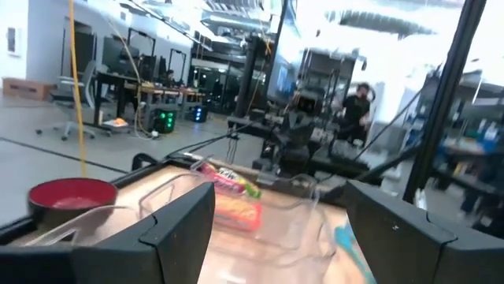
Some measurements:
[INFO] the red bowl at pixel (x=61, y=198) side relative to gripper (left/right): Left.
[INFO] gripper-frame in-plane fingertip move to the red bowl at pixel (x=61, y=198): Left by 32.0 cm / down by 16.4 cm.
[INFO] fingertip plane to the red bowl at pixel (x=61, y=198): 25.4 cm.
